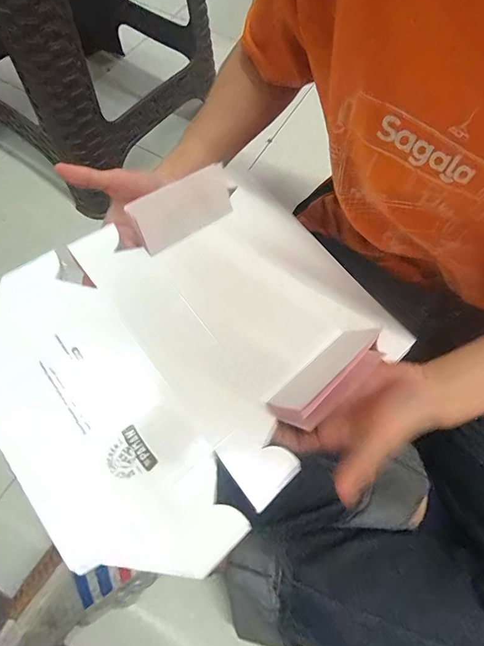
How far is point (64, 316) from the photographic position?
322mm

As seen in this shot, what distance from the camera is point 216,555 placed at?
29.9 cm

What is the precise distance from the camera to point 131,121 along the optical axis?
51.1cm

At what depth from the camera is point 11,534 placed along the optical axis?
0.447 m

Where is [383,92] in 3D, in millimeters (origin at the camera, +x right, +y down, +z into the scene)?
(99, -161, 240)

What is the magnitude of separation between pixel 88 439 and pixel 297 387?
0.180m

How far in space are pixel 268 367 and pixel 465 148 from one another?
233mm

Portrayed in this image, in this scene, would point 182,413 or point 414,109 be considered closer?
point 414,109

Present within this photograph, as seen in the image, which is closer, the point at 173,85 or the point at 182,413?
the point at 182,413

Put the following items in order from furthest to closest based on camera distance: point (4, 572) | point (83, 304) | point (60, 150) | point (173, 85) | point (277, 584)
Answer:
point (173, 85)
point (60, 150)
point (4, 572)
point (277, 584)
point (83, 304)

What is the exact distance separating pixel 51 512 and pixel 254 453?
0.508ft

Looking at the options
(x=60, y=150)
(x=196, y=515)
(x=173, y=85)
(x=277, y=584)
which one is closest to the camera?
(x=196, y=515)

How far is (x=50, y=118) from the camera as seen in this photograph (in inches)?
16.64

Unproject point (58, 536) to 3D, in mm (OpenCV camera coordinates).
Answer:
(-128, 146, 269)

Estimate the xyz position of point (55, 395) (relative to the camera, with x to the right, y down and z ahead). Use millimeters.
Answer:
(-152, 57, 301)

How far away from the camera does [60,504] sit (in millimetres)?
274

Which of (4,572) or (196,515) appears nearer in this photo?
(196,515)

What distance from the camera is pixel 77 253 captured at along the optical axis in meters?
0.338

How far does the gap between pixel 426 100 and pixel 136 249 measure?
0.271 meters

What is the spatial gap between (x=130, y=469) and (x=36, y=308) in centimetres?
15.8

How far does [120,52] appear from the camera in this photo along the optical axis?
717 mm

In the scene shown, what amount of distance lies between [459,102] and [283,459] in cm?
29.0

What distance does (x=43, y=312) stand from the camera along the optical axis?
0.317m
